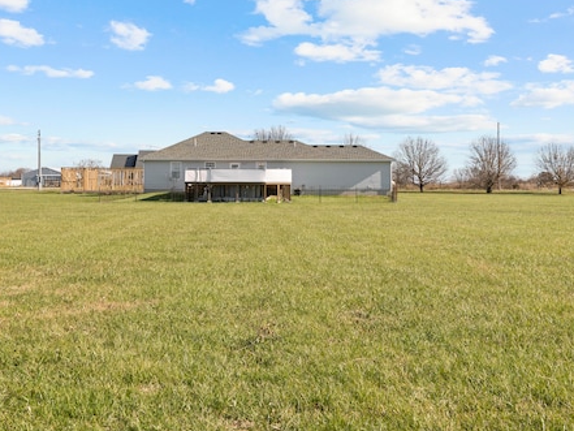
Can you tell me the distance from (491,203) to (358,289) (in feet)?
99.1

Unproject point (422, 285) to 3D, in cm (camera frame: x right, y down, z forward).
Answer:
(190, 98, 705)

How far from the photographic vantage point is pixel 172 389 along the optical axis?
11.6 feet

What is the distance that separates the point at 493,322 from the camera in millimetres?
5239

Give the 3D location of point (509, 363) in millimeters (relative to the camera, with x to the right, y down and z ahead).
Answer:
(1773, 1178, 4027)

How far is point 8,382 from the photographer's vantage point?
3.71 metres

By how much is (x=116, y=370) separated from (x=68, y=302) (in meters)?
2.66

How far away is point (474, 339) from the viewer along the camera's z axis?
15.3 feet

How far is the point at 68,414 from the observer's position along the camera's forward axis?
3203 millimetres

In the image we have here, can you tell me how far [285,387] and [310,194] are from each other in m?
44.3

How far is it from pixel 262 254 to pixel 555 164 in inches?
2955

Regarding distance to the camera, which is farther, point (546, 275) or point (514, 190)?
point (514, 190)

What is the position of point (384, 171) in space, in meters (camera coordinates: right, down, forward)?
(9.59, -4.36, 48.85)

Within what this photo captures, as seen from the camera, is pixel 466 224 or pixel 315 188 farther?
pixel 315 188

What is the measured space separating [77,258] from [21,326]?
4.57m

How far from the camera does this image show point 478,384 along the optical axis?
3.61m

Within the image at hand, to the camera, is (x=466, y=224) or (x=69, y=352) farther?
(x=466, y=224)

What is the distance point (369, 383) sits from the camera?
3.64 metres

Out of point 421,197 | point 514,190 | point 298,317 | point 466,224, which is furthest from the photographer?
point 514,190

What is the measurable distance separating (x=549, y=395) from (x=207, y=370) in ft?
7.96

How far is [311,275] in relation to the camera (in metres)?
7.80

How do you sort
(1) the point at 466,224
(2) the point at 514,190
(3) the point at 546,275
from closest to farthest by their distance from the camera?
(3) the point at 546,275 → (1) the point at 466,224 → (2) the point at 514,190

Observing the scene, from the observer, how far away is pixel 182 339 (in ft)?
15.3
